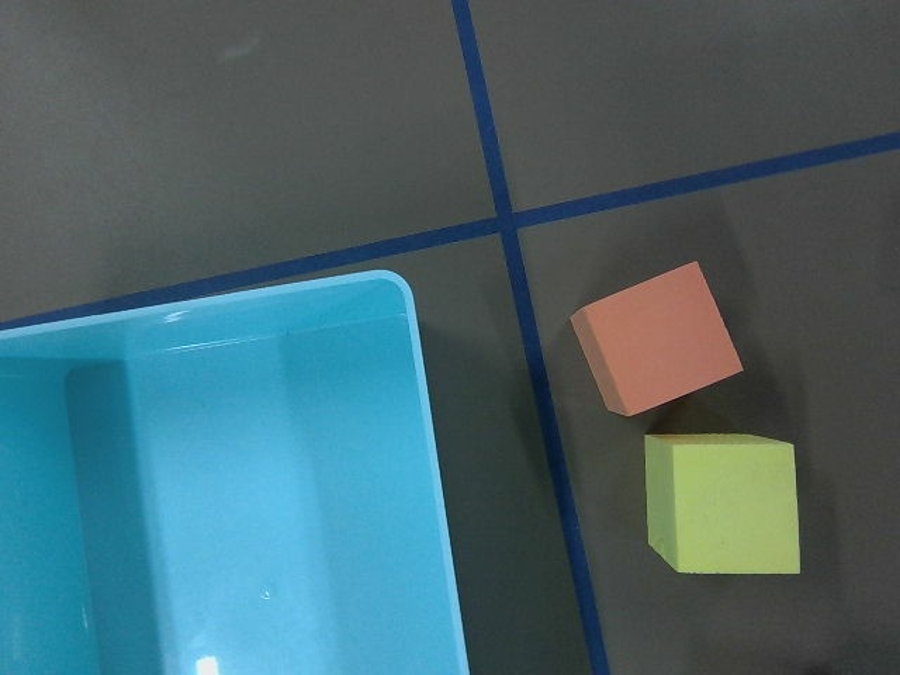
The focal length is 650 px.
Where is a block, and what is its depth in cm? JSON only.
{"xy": [720, 488], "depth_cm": 33.0}
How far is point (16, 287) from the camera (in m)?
0.416
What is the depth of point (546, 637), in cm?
38.9
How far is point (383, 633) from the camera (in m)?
0.393
